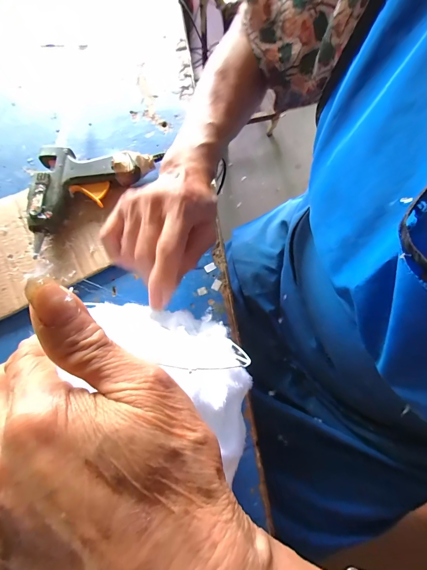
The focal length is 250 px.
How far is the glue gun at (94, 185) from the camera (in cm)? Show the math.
Endpoints: (33, 253), (157, 160)
Actual span ≈ 18.0 cm
Span in the image = √((157 - 33)² + (253 - 160)²) = 155 px
Distance from the camera = focal length × actual span / span in the image = 250 × 18.0 / 155 = 29.0 cm
